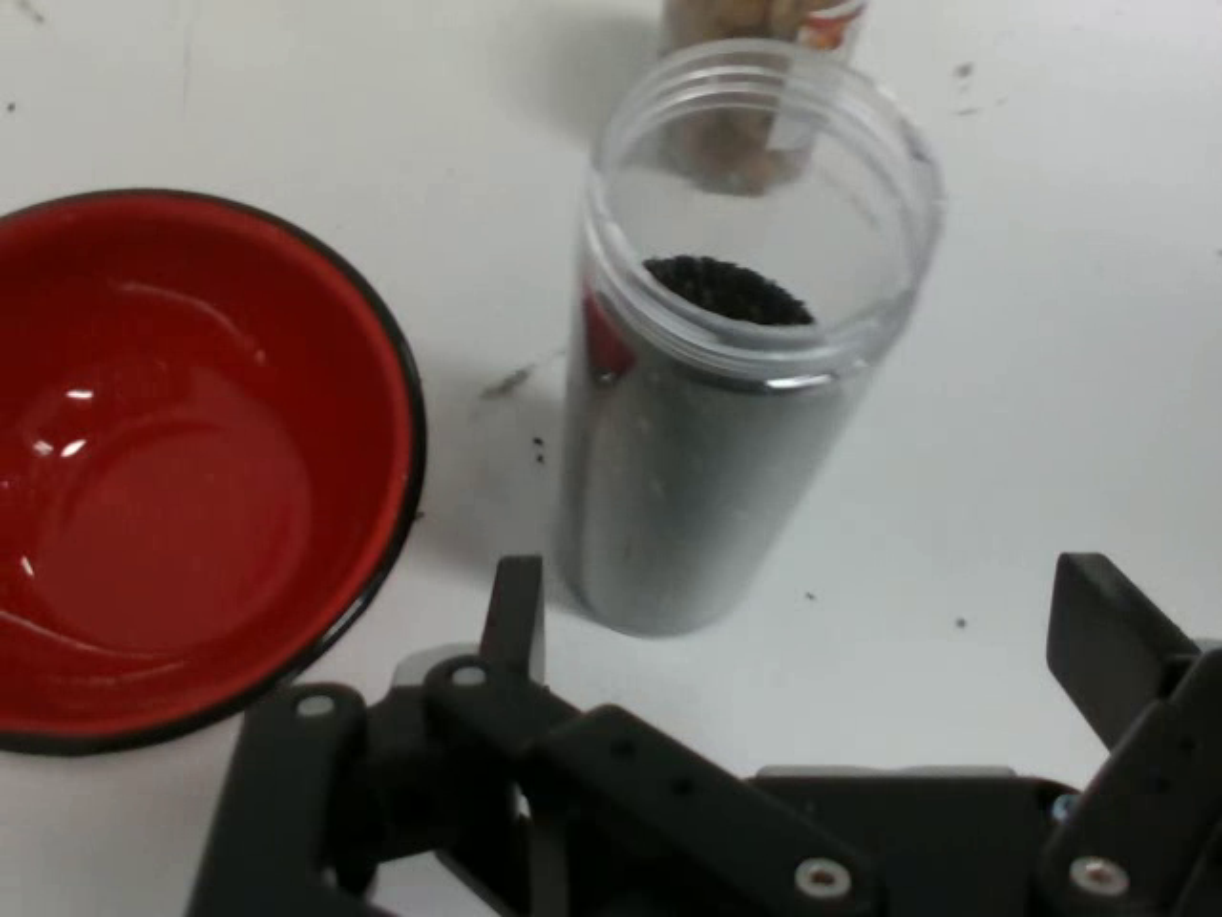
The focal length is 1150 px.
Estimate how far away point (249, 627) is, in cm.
33.2
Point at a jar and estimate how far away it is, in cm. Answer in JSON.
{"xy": [701, 415], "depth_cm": 21.0}
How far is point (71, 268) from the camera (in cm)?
32.9
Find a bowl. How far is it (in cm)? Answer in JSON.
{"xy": [214, 409], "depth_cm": 35.5}
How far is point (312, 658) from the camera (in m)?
0.278
